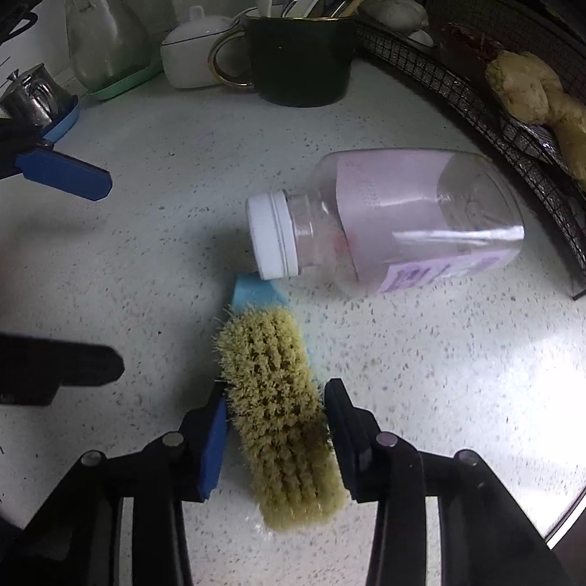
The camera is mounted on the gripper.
Determine the physical width of the scrub brush. Answer: 1.4 inches
How much distance separates the camera from the scrub brush? Answer: 4.2 inches
